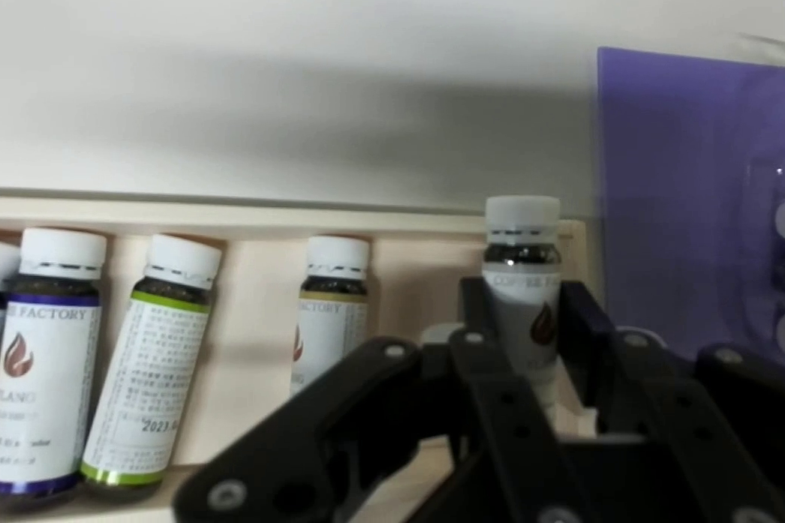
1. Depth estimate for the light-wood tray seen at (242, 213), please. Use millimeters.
192 millimeters
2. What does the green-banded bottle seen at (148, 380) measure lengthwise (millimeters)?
77 millimeters
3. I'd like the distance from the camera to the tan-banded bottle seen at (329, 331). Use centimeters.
18.4 centimeters
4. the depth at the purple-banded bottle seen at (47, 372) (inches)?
6.4 inches
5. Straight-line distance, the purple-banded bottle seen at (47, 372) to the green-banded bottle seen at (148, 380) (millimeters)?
27 millimeters
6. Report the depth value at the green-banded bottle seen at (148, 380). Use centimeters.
16.8 centimeters
